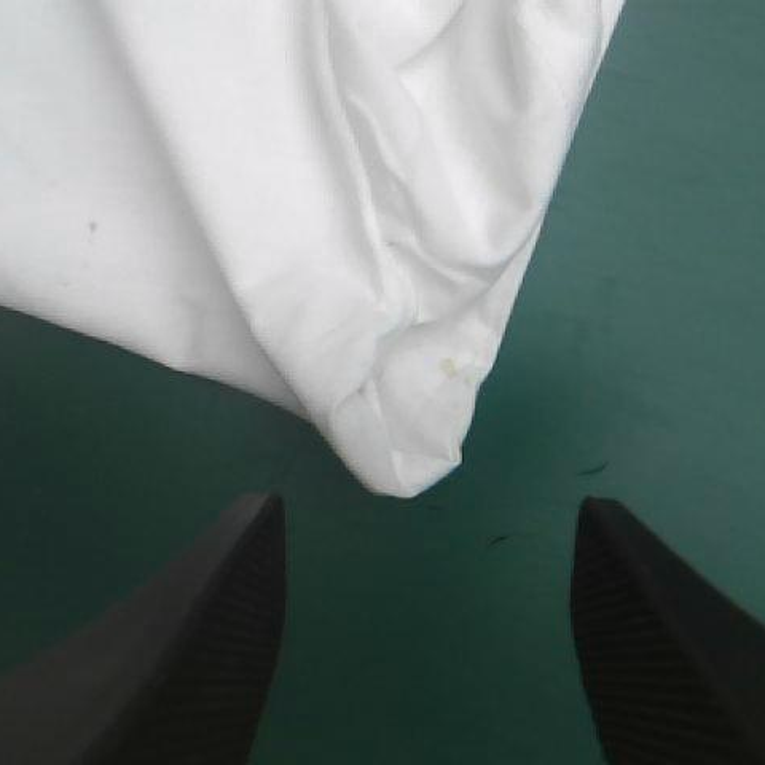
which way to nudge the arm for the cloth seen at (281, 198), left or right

left

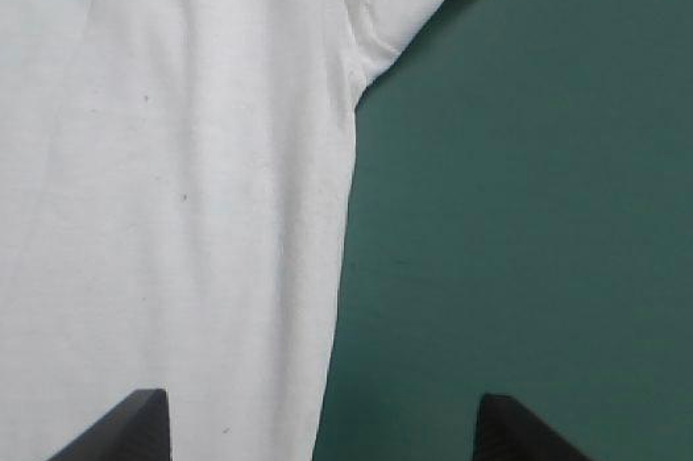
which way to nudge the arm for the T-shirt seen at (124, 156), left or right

left

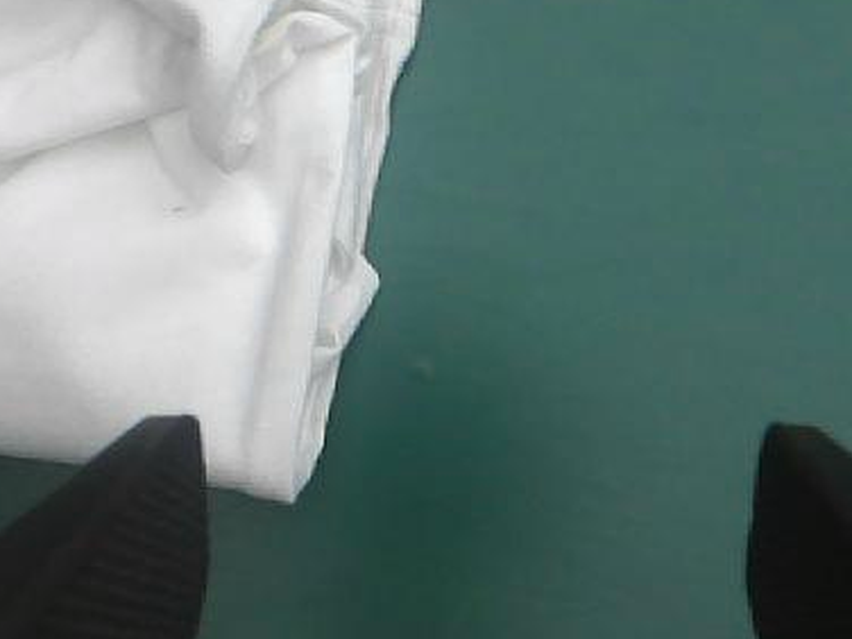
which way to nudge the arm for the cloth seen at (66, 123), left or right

left

